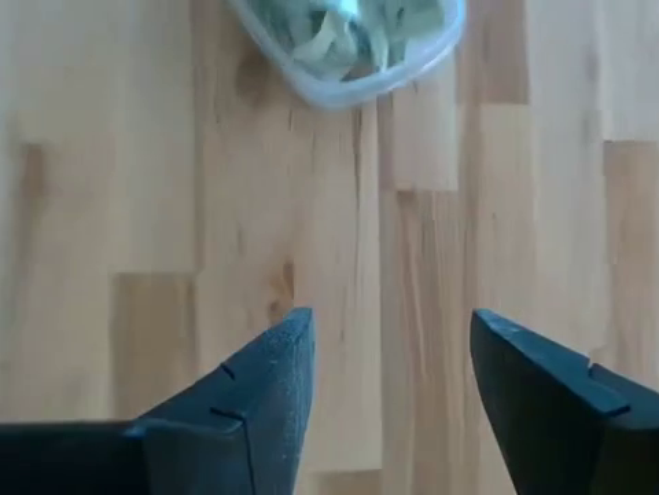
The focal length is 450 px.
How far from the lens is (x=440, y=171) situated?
238 mm

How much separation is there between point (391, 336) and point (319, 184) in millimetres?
87

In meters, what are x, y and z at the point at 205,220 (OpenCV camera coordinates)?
(-0.062, -0.013, 0.227)

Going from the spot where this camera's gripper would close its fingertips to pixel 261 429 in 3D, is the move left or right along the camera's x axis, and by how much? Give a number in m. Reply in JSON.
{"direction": "left", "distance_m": 0.027}

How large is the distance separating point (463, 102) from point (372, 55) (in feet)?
0.218

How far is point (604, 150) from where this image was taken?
0.246m

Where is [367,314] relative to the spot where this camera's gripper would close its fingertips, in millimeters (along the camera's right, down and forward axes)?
(3, 16, 122)

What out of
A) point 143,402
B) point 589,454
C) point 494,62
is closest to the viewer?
point 589,454

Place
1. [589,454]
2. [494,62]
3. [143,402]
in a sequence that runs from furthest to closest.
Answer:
[494,62] → [143,402] → [589,454]

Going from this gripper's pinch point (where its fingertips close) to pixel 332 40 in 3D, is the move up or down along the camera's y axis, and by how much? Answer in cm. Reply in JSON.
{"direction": "up", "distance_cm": 10.8}

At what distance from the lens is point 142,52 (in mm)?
230

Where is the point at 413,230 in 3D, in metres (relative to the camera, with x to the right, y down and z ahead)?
(0.045, -0.009, 0.235)

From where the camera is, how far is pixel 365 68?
20.8cm

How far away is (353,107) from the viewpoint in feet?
0.777

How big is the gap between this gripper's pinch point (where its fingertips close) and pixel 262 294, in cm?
12.9

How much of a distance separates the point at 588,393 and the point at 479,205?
0.187 metres

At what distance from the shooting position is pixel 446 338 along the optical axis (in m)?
0.232

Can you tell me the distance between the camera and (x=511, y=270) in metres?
0.237

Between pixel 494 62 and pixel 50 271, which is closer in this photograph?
pixel 50 271

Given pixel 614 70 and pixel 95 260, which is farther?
pixel 614 70

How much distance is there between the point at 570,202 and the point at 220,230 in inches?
7.55

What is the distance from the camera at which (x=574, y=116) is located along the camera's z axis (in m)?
0.246

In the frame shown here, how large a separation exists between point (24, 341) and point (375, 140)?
0.651 feet

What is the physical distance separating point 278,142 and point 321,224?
4.8 cm

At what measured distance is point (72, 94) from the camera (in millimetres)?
226

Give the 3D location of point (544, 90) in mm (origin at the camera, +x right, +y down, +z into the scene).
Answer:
(123, -90, 246)
